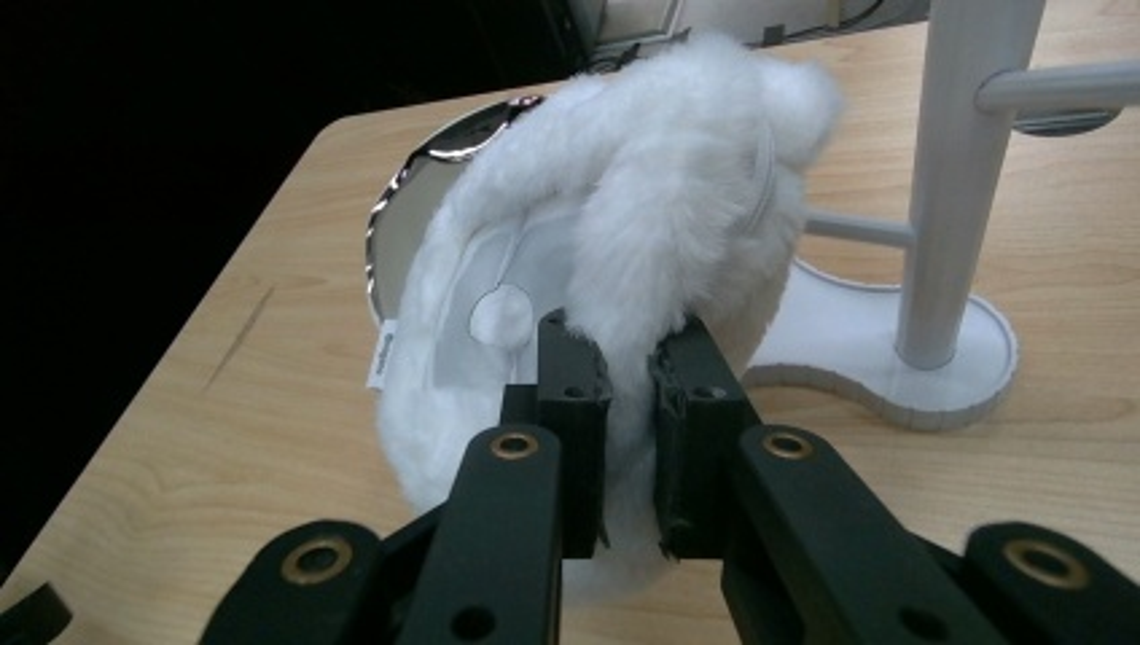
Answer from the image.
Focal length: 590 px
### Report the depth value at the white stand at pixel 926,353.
Estimated at 21.3 cm.

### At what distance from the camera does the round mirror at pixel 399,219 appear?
It's 25.4 cm away.

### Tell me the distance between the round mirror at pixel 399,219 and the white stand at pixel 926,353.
That's roughly 21.6 cm.

